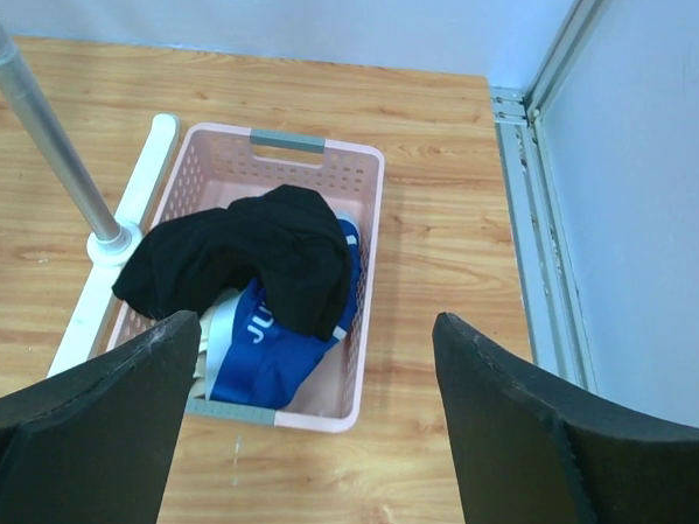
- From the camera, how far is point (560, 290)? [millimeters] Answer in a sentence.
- Relative to the camera, point (560, 290) sits at a depth of 602 millimeters.
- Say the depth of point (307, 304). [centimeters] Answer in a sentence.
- Point (307, 304) appears at a camera distance of 39.6 centimeters.
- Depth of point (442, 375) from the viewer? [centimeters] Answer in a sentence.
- Point (442, 375) is at a depth of 13.9 centimeters.
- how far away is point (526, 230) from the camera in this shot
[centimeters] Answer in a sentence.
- Point (526, 230) lies at roughly 61.9 centimeters from the camera.
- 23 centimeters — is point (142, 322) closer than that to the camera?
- no
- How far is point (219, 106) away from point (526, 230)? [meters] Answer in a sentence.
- The distance of point (219, 106) from point (526, 230) is about 0.421 meters.
